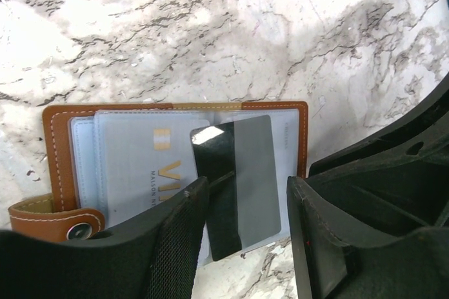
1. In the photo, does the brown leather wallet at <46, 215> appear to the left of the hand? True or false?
True
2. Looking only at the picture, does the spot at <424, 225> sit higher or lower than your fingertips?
Lower
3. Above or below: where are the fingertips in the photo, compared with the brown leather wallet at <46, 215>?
Above
